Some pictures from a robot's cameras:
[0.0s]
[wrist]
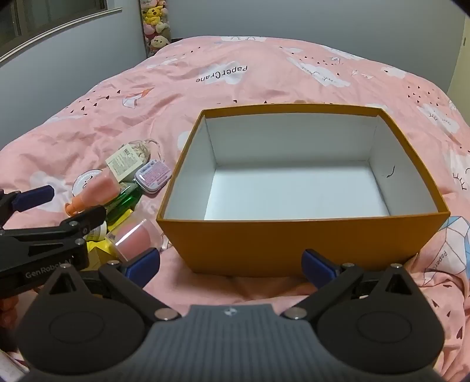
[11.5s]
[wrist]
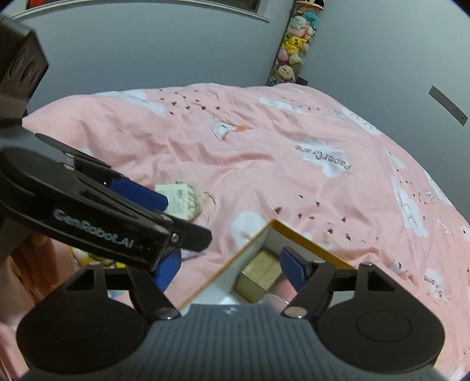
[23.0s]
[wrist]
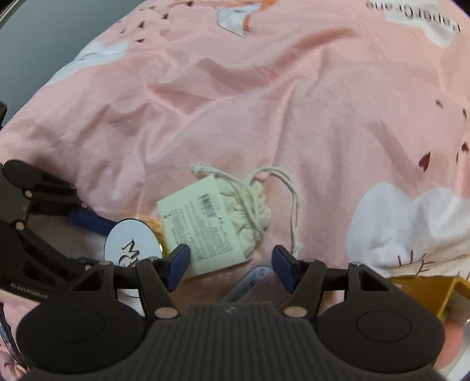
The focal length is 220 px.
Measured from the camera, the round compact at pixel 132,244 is 6.9in away.
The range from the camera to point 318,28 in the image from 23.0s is 6.7in.
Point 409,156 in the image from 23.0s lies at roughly 4.7in from the camera.
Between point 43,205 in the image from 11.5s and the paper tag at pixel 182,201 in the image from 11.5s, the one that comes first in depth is point 43,205 in the image from 11.5s.
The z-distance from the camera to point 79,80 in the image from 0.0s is 45.6in.
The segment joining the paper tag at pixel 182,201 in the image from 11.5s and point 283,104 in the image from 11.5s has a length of 25.5in.
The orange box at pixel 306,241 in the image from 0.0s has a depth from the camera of 7.5in.
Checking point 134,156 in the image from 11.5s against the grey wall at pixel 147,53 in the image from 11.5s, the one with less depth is point 134,156 in the image from 11.5s.
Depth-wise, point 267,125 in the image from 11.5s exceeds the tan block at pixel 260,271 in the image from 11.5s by 14.3in.
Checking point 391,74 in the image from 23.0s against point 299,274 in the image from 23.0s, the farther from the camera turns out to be point 391,74 in the image from 23.0s.
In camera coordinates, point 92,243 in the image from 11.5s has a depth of 3.0in.
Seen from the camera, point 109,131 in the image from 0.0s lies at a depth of 17.1in.
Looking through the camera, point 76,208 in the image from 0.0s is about 11.3in away.
